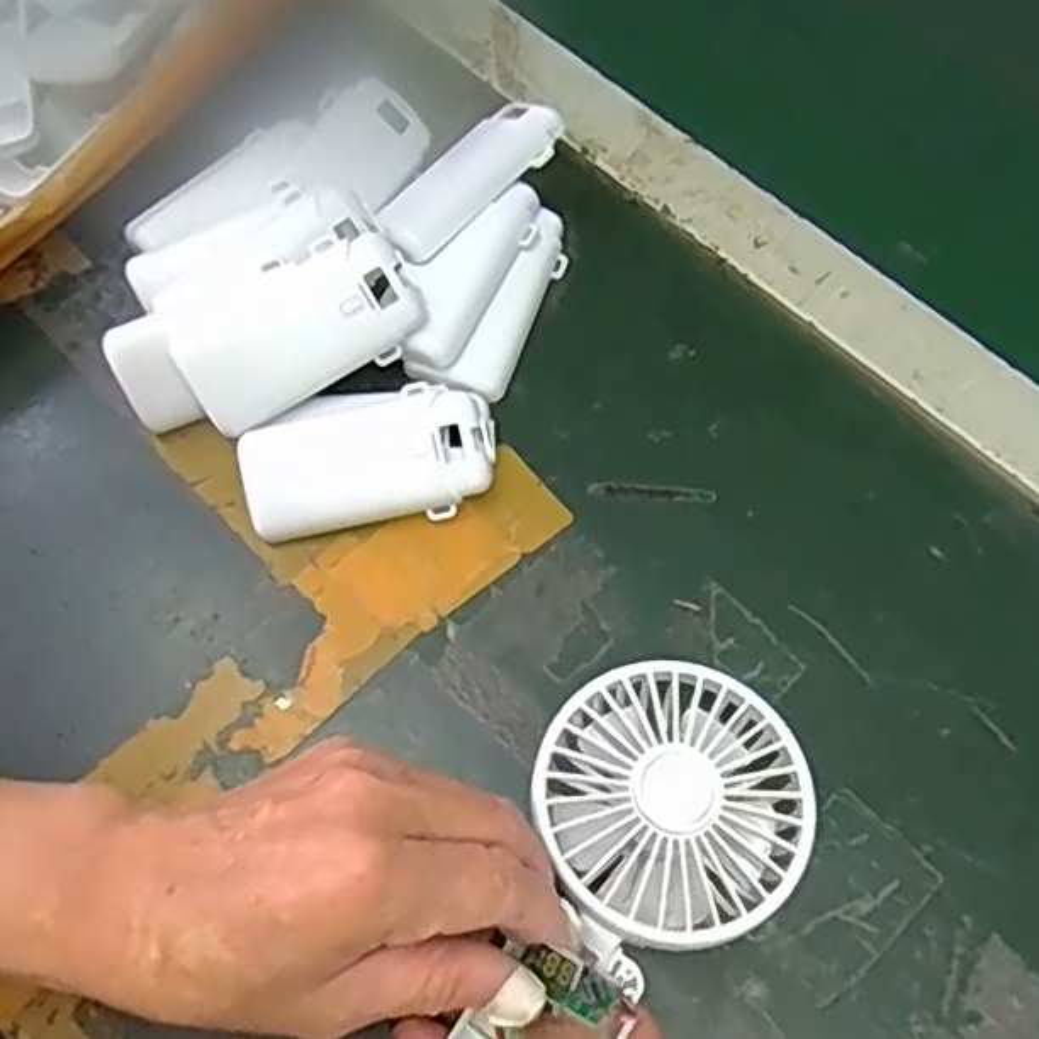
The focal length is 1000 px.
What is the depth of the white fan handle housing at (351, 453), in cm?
39.1
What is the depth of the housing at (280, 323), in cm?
38.8
